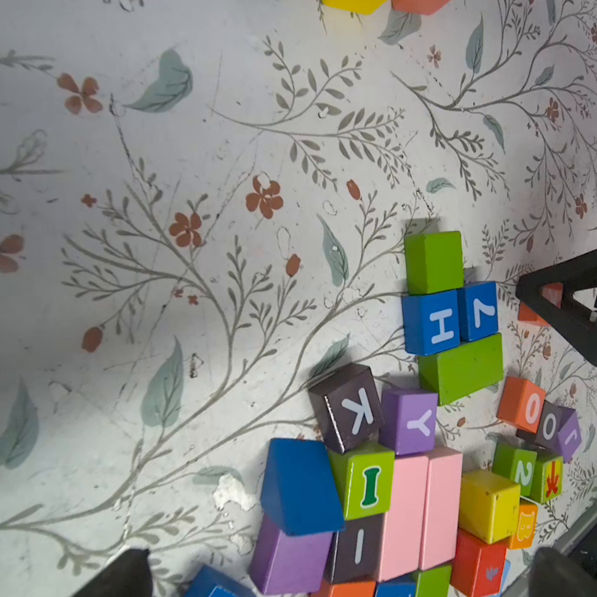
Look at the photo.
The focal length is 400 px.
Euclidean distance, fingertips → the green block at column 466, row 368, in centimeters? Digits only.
16.3

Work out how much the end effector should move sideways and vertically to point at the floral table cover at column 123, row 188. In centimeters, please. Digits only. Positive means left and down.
[8.6, -7.0]

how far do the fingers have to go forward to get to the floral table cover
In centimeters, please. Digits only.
9.2

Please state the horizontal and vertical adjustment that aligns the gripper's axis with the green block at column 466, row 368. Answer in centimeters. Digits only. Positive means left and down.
[-6.5, 3.3]

